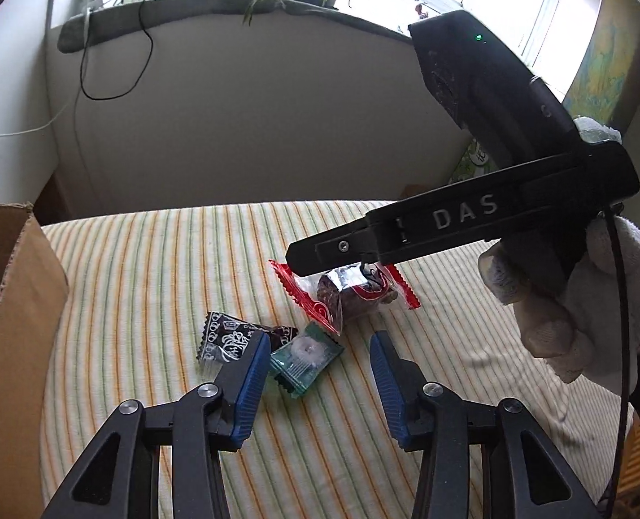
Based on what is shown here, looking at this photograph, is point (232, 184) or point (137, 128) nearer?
point (137, 128)

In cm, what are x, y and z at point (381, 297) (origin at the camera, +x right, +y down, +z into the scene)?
(3.4, 2.1, 15.2)

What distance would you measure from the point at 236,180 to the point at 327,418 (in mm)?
571

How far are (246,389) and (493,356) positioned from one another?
0.608 ft

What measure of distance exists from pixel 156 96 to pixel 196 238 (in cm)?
41.8

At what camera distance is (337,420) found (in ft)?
0.410

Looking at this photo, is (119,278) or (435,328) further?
(435,328)

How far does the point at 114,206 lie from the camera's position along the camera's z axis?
507 mm

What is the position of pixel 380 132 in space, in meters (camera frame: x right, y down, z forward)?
(0.147, -0.313, 0.619)

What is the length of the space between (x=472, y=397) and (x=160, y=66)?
2.037 ft

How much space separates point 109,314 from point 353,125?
0.605m

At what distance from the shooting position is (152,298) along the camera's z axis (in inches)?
5.54

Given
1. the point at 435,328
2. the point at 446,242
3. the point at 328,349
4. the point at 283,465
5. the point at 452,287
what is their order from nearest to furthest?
the point at 446,242 < the point at 283,465 < the point at 328,349 < the point at 435,328 < the point at 452,287

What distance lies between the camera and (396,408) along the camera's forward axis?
72 mm

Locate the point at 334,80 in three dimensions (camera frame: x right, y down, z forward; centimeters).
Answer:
(3.0, -37.2, 48.6)

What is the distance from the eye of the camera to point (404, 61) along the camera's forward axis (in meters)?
0.485

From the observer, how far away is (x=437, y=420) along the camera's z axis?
60 millimetres

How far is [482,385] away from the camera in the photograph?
155 mm

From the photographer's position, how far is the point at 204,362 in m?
0.124

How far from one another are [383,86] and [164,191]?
54.5 centimetres

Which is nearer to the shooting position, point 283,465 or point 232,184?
point 283,465

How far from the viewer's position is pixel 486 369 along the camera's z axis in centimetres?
16.4

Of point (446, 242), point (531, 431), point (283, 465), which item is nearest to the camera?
point (531, 431)
